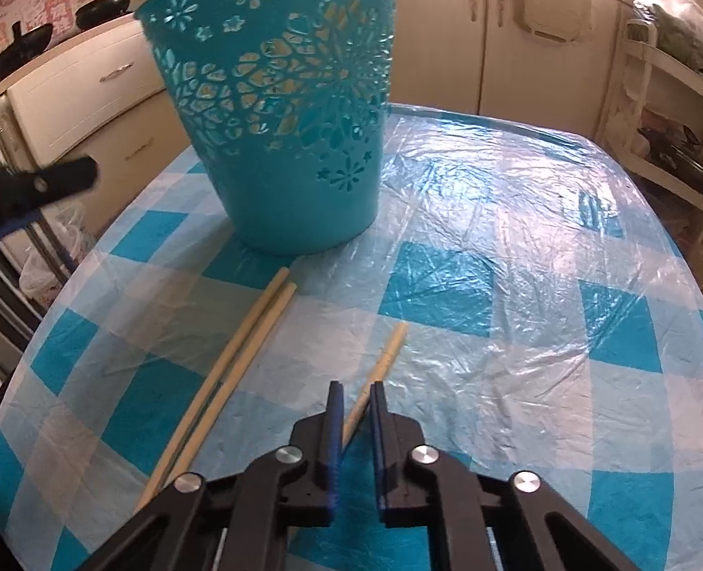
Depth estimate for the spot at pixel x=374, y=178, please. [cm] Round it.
18 cm.
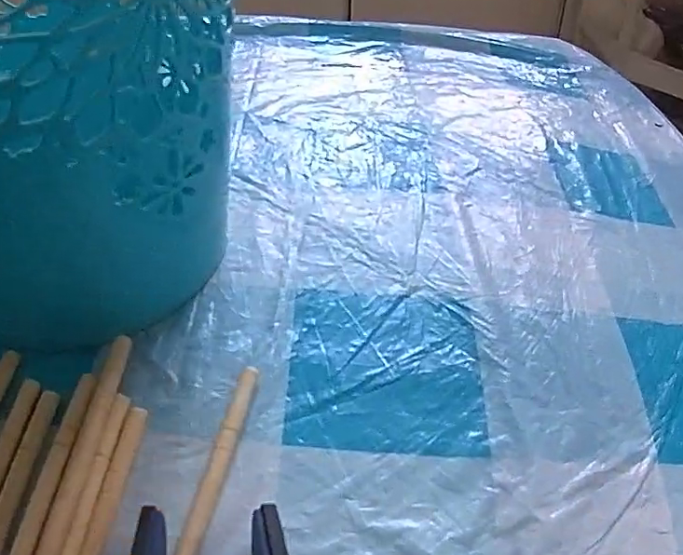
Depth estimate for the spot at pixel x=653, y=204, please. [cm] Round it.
24 cm.
